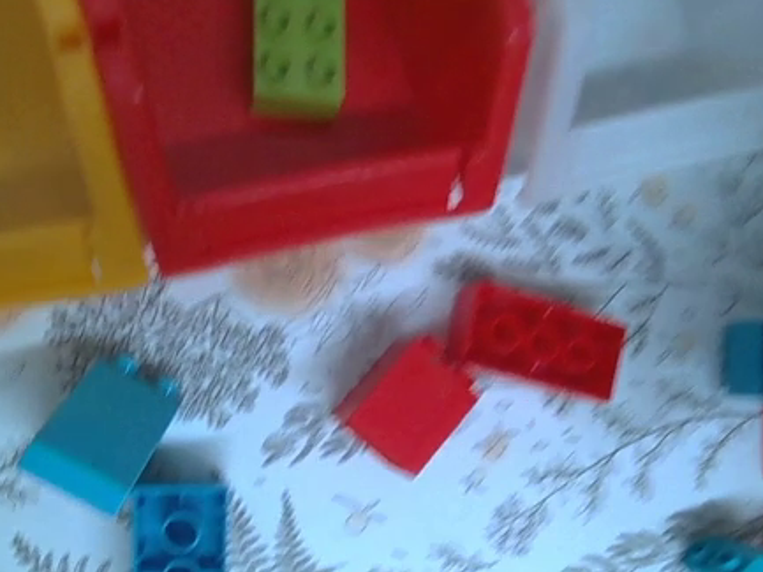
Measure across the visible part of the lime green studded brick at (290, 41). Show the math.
Physical size ≈ 3.2 cm
Edges: (254, 41), (344, 41)
Size in the image = 344 − 254 = 90 px
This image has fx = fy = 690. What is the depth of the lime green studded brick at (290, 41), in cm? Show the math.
Depth = focal length × physical size ÷ size in the image = 690 × 3.2 ÷ 90 = 24.5 cm
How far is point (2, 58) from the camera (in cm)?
23.5
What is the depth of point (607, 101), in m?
0.285
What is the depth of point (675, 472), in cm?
29.5
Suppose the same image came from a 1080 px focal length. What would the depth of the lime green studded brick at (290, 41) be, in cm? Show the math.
Depth = focal length × physical size ÷ size in the image = 1080 × 3.2 ÷ 90 = 38.4 cm
